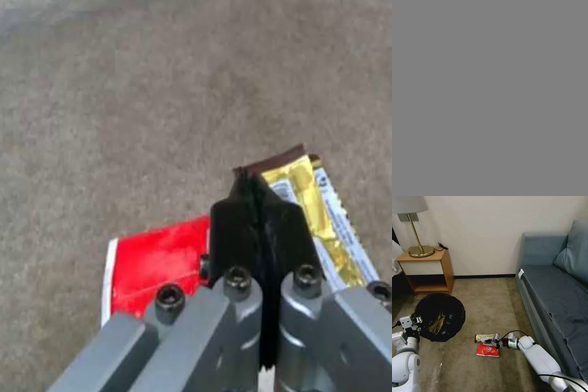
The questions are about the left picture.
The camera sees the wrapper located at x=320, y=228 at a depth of 24 centimetres.
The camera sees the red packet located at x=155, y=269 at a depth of 21 centimetres.
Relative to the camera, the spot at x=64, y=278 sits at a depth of 23 centimetres.
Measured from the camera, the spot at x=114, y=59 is 35 centimetres away.
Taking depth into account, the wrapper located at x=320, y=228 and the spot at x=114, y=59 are 24 centimetres apart.
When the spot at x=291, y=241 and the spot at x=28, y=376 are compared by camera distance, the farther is the spot at x=28, y=376.
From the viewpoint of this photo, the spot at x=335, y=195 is 25 centimetres away.
